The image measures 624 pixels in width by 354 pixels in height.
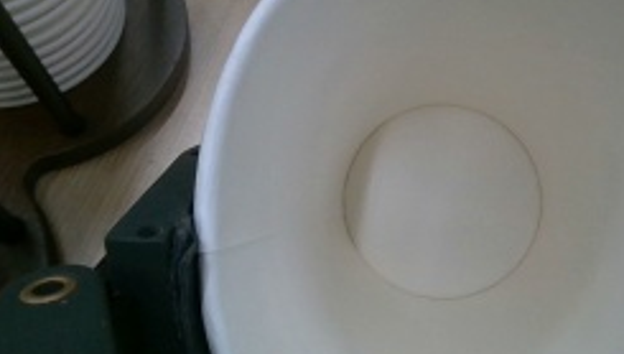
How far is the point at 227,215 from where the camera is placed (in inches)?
3.08

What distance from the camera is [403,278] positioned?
0.122 metres

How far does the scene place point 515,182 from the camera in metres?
0.114

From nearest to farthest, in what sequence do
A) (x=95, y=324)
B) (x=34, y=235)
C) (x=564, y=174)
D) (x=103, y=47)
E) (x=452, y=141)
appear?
(x=95, y=324), (x=564, y=174), (x=452, y=141), (x=34, y=235), (x=103, y=47)

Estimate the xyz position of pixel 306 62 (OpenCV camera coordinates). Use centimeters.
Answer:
(-0.1, -1.7, 8.4)

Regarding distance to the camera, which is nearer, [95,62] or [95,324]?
[95,324]

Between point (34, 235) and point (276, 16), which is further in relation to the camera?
point (34, 235)

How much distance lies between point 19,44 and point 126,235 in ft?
0.332

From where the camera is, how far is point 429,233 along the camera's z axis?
0.121 m

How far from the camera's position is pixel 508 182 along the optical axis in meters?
0.115

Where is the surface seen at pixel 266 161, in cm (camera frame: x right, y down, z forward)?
(-0.7, -0.2, 8.6)

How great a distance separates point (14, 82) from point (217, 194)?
0.134 m

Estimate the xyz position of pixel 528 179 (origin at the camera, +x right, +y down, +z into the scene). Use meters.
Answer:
(0.046, 0.001, 0.112)

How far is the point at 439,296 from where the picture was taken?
11.8 cm

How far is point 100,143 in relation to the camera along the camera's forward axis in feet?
0.633

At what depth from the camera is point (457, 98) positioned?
4.43 inches

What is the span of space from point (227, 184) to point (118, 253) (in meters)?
0.016

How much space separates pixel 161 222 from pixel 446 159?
0.070 metres

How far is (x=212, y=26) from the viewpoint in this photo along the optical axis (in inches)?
8.85

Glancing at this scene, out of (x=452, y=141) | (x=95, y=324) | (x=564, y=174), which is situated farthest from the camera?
(x=452, y=141)

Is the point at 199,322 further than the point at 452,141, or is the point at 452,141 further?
the point at 452,141

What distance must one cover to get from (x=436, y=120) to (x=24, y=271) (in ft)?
0.419

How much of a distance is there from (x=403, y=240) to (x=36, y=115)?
13.3 cm
